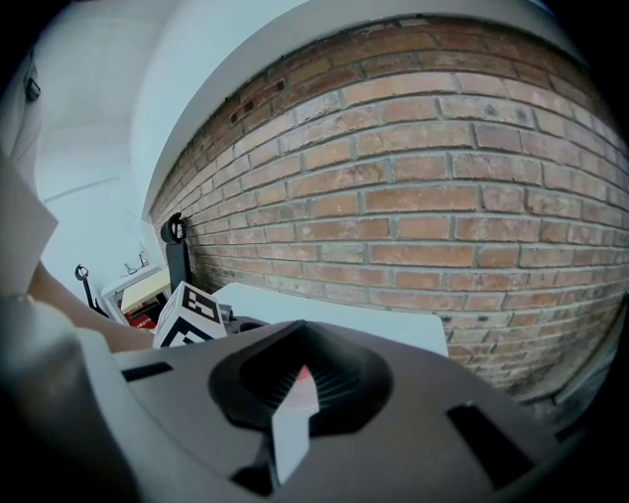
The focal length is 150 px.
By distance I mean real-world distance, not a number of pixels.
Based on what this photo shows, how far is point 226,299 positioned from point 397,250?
603 mm

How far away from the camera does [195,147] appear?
47.6 cm

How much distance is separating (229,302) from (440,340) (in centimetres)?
64.3

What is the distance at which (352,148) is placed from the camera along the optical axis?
0.868 feet

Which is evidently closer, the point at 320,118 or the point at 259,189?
the point at 320,118

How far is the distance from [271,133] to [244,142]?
10.9cm

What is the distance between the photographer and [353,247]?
34.2cm

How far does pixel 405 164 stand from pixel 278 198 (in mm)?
311

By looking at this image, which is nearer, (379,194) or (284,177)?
(379,194)

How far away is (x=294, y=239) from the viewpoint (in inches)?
16.22

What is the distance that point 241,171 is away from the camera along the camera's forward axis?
41.3 centimetres

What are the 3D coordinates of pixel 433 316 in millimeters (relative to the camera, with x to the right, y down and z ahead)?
(286, 158, 292)

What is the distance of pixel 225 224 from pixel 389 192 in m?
0.570

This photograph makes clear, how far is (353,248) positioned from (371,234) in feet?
0.175

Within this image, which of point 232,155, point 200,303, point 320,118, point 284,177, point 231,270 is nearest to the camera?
point 200,303

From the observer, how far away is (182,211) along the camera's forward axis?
731 millimetres

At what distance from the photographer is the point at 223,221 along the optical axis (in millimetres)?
541

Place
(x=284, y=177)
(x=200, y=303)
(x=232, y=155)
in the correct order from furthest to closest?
(x=232, y=155)
(x=284, y=177)
(x=200, y=303)

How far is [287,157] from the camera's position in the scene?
13.09 inches

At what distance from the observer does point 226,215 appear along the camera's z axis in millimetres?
520

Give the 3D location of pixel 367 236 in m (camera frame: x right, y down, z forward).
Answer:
(0.116, -0.033, 0.318)

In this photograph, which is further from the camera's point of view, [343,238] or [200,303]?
[343,238]

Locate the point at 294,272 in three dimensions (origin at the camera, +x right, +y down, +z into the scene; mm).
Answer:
(-62, 64, 455)
